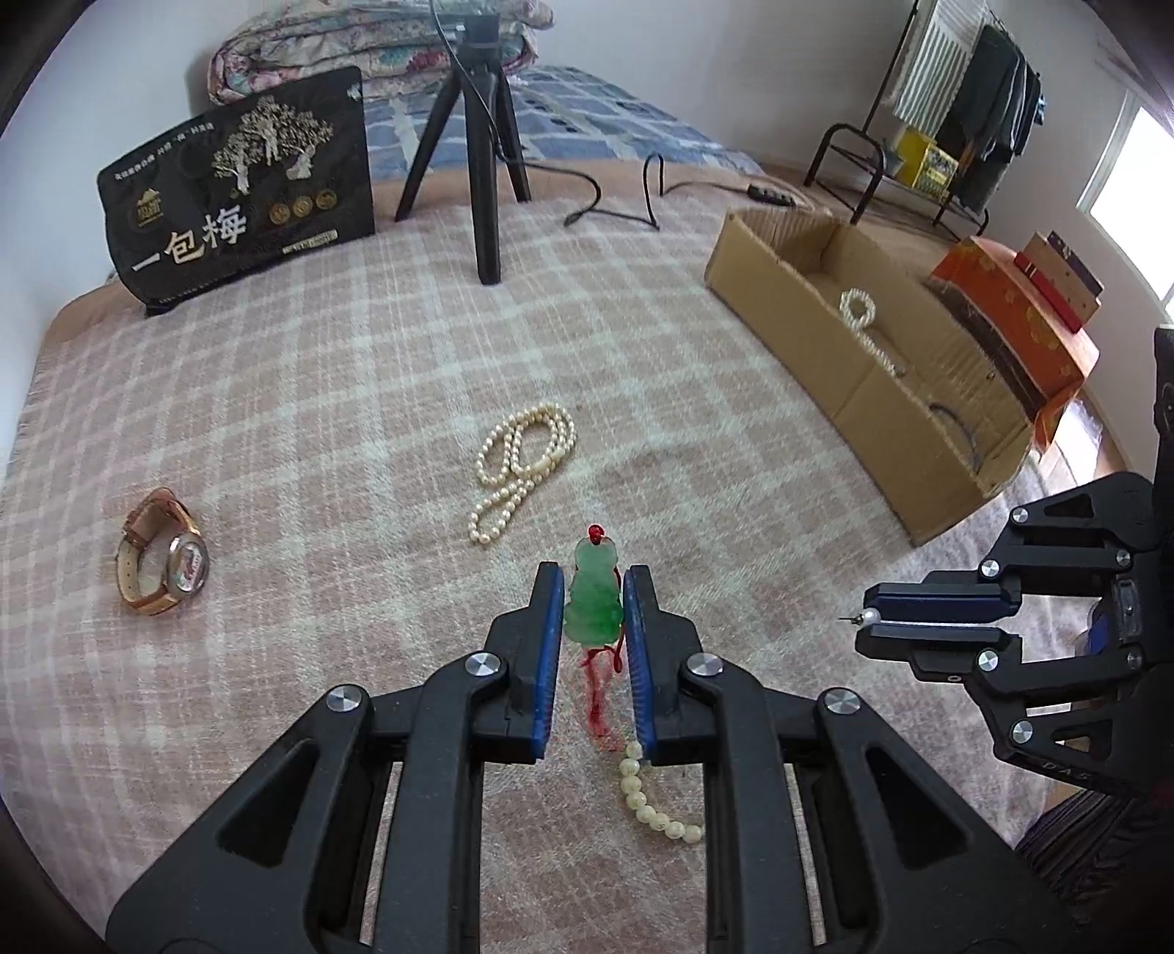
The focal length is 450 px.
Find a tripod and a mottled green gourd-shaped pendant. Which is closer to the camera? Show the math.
Tripod: at (478, 130), depth ≈ 23.6 cm
Mottled green gourd-shaped pendant: at (593, 617), depth ≈ 11.6 cm
Depths: 11.6 < 23.6
Closer to the camera: mottled green gourd-shaped pendant
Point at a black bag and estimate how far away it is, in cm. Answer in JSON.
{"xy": [266, 177], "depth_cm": 22.0}
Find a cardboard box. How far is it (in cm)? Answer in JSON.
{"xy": [780, 266], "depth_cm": 24.5}
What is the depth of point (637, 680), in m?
0.081
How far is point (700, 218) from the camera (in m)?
0.395
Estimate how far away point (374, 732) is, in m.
0.063
